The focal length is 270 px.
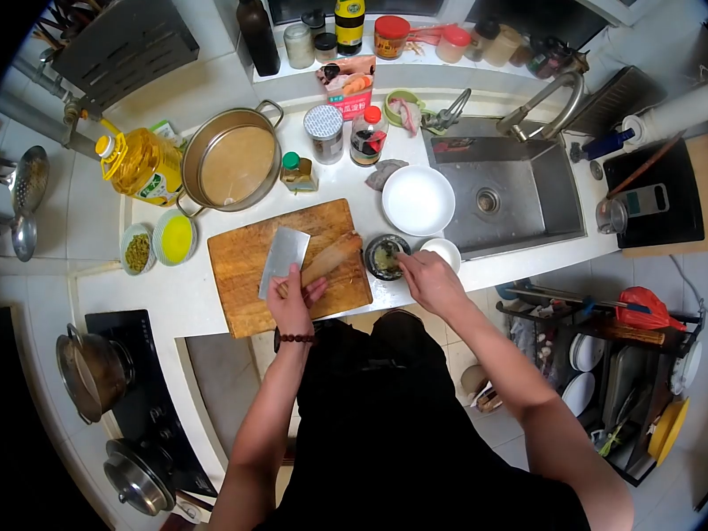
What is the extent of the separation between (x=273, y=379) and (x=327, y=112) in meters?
0.52

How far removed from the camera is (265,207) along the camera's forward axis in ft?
2.29

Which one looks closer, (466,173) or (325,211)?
(325,211)

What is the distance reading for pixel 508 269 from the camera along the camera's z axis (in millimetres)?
674

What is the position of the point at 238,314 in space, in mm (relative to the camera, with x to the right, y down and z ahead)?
(-306, 128, 661)

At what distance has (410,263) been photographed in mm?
456

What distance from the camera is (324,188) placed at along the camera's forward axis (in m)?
0.70

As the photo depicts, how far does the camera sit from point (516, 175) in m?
0.94

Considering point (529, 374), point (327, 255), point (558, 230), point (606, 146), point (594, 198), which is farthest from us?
point (558, 230)

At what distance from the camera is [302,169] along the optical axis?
56.0 centimetres

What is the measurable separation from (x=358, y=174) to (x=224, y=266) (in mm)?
427

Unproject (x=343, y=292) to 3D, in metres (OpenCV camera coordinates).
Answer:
(-0.027, 0.065, 0.666)

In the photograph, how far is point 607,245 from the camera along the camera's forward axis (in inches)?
27.67

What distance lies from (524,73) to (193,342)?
139.1 centimetres

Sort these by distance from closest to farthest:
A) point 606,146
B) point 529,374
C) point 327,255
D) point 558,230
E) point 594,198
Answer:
1. point 529,374
2. point 327,255
3. point 606,146
4. point 594,198
5. point 558,230

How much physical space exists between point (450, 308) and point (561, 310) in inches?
45.85

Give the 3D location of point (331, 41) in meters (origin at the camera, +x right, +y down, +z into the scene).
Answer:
(-0.067, -0.517, 0.470)

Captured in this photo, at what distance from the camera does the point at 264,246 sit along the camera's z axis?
663mm

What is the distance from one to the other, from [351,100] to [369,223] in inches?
13.00

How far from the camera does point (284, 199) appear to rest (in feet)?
2.29

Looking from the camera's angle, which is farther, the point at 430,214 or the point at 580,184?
the point at 580,184

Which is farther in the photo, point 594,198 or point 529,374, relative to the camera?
point 594,198

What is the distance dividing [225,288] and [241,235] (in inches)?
5.75
